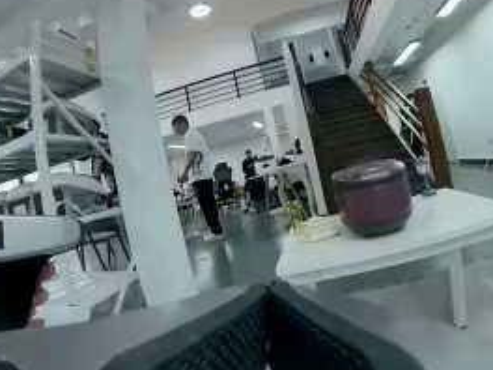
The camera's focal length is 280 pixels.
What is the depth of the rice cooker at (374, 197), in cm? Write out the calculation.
Real span ≈ 24.4 cm
Edge pixels: (336, 206), (409, 191)
Span in pixels = √((409 - 336)² + (206 - 191)²) = 75 px
Distance from the camera = focal length · real span / span in pixels = 280 · 24.4 / 75 = 91.1 cm
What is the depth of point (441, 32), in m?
4.29
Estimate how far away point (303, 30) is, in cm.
881.4
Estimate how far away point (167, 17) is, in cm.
801.7
